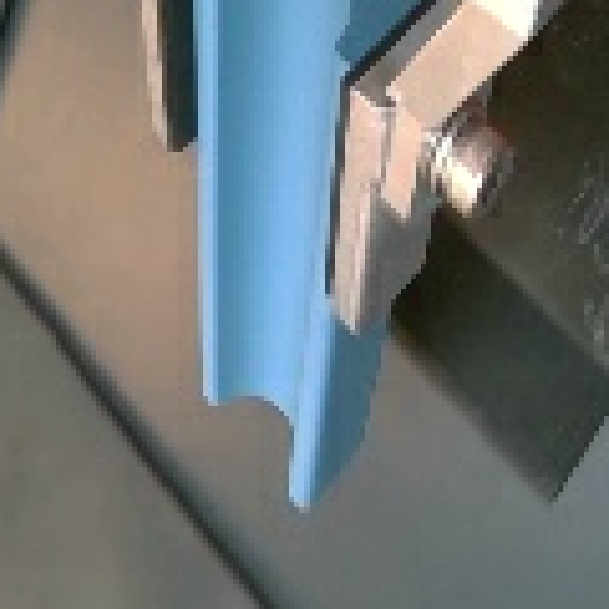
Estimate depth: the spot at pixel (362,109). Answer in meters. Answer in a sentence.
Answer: The distance from the camera to the spot at pixel (362,109) is 0.107 m.
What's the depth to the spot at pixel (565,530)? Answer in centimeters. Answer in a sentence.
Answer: The camera is separated from the spot at pixel (565,530) by 28.5 cm.
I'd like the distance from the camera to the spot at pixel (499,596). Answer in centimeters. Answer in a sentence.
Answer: The depth of the spot at pixel (499,596) is 29.8 cm.
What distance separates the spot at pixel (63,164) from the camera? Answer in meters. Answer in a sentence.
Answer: The spot at pixel (63,164) lies at roughly 0.371 m from the camera.
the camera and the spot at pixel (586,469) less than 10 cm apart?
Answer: Nope.
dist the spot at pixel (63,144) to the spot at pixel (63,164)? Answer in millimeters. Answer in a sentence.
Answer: The distance from the spot at pixel (63,144) to the spot at pixel (63,164) is 7 mm.
